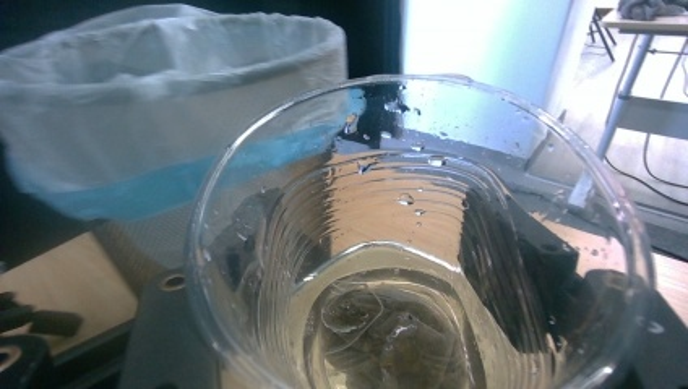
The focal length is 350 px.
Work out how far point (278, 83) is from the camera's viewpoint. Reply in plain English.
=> The distance between the camera and point (278, 83) comes out to 19.4 cm.
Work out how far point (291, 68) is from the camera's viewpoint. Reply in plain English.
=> The distance between the camera and point (291, 68) comes out to 19.6 cm.
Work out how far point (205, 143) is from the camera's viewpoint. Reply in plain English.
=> The distance between the camera and point (205, 143) comes out to 18.8 cm.
